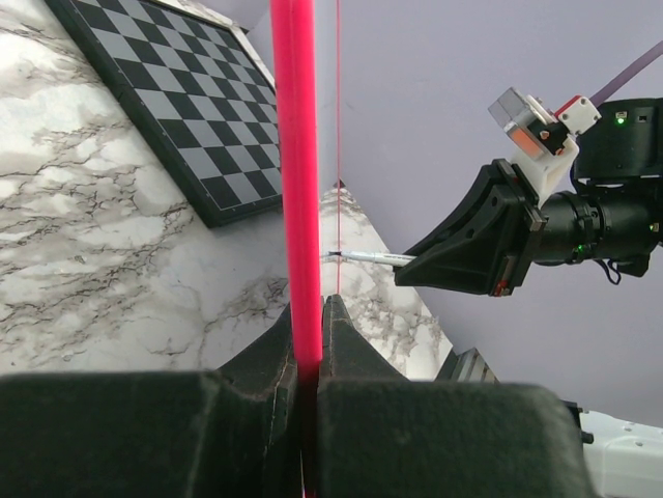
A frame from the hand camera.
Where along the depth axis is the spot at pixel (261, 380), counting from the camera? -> 7.4 centimeters
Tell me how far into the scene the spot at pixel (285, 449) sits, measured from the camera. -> 6.3 centimeters
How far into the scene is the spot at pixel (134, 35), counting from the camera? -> 42.7 centimeters
